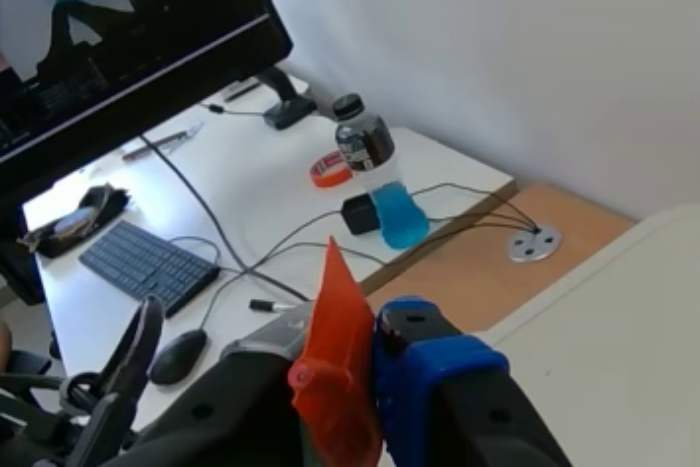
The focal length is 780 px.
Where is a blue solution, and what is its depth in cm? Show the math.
Location: (405, 225)
Endpoints: (384, 186), (413, 244)
Span in pixels = sqrt((413 - 384)^2 + (244 - 186)^2) = 65 px
Actual span: about 9.2 cm
Depth = focal length * actual span / span in pixels = 780 * 9.2 / 65 = 110.4 cm
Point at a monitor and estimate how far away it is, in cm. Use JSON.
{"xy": [64, 32], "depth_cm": 121.8}
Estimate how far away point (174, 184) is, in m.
1.55
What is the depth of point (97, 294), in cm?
130.6
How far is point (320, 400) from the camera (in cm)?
10.2
